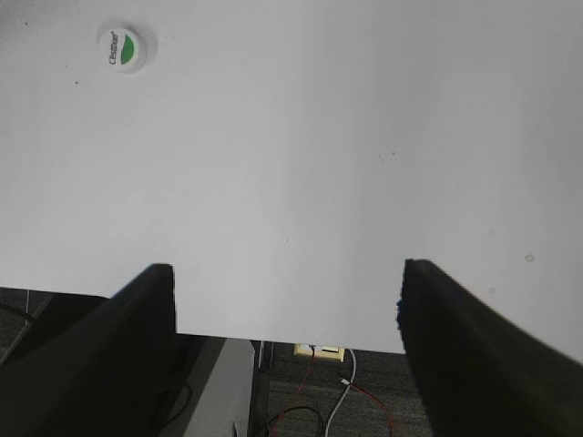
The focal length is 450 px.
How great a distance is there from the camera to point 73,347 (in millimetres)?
79

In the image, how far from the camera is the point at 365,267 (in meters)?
0.34

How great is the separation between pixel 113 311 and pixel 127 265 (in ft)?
0.90

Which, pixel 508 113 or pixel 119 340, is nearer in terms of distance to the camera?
pixel 119 340

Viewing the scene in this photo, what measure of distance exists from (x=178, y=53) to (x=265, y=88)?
0.07 metres

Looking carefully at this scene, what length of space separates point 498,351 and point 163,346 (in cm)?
7.6

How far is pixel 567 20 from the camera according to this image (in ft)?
1.02

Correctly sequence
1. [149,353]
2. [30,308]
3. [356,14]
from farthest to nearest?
[30,308]
[356,14]
[149,353]

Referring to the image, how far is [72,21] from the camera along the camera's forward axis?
0.33 m

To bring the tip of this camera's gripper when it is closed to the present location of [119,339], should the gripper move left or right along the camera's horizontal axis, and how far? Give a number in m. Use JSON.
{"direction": "left", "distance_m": 0.032}

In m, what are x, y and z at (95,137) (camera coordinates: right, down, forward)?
(-0.149, -0.048, 0.337)

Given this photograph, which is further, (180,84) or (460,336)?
(180,84)

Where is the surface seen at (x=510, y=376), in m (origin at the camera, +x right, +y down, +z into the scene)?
(0.033, 0.027, 0.069)

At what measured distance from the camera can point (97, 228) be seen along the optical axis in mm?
345

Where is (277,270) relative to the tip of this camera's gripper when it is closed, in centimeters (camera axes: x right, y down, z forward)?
(-1.2, 2.8, 22.1)

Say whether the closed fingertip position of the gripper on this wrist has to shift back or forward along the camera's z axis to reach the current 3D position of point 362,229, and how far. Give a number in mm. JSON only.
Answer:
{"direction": "forward", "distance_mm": 215}

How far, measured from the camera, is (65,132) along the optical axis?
33.8cm

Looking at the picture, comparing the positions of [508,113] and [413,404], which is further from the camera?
[413,404]

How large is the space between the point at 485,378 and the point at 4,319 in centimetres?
132.5

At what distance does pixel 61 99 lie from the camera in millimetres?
336

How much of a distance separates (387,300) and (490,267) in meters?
0.08

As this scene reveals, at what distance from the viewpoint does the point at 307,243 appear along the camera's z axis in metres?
0.34

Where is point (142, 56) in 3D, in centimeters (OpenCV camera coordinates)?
(-11.0, -10.5, 32.6)

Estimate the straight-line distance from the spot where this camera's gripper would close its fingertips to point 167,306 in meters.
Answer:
0.03

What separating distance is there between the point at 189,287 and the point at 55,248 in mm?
108

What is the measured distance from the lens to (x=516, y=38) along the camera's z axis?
12.35 inches

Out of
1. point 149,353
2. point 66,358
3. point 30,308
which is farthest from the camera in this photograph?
point 30,308
